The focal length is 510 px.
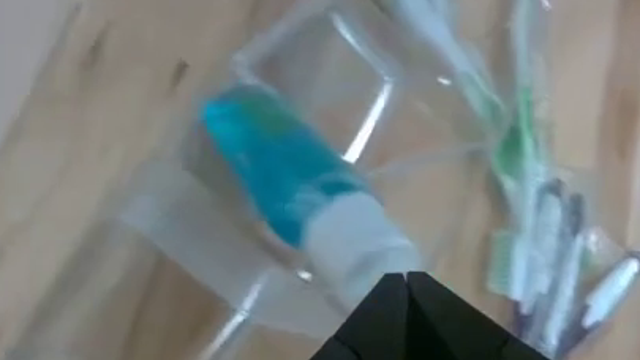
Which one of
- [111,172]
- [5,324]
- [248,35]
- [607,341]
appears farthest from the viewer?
[607,341]

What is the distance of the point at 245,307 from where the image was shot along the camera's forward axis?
183 millimetres

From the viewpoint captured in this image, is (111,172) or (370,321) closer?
(370,321)

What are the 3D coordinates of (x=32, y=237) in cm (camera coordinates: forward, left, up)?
(15.8, 8.5, -1.7)

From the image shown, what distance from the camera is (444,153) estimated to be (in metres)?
0.24

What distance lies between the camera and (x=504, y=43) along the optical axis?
10.61 inches

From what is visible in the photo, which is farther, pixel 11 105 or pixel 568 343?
pixel 568 343

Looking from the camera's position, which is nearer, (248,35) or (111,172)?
(111,172)

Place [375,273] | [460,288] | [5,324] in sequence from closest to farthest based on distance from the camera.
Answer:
[375,273] < [5,324] < [460,288]

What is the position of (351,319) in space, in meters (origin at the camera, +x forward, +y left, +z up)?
(0.079, -0.005, -0.022)

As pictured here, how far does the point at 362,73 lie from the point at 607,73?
0.619 ft

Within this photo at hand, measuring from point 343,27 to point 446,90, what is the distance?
5.9 centimetres

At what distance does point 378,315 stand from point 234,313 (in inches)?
4.33

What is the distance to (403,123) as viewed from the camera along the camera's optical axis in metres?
0.23

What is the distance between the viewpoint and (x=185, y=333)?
0.565 feet

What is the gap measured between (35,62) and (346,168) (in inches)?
4.08

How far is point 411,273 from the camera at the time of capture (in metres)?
0.10

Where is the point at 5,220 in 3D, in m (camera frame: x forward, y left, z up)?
(0.155, 0.091, -0.012)

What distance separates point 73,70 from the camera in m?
0.17

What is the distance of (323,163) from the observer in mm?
139

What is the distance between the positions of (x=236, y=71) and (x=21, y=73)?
6.8 centimetres

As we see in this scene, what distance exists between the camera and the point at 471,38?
0.848 ft

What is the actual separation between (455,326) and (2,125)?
146 millimetres
